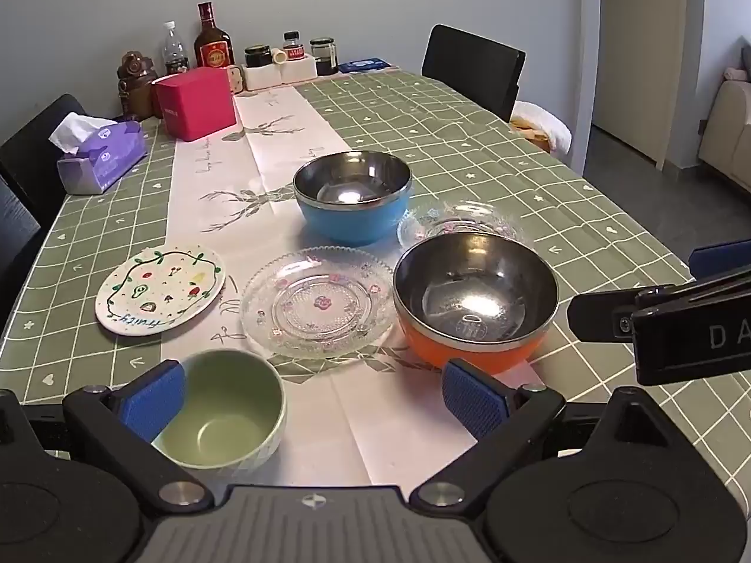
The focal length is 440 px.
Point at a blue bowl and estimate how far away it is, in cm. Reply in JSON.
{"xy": [348, 180], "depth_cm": 50.2}
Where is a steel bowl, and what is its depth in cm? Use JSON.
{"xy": [477, 298], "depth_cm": 33.9}
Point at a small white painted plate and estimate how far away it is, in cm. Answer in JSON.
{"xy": [161, 288], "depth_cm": 45.4}
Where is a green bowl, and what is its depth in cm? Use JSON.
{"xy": [227, 427], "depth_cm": 30.7}
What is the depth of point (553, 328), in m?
0.35
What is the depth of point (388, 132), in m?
0.74
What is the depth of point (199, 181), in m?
0.67
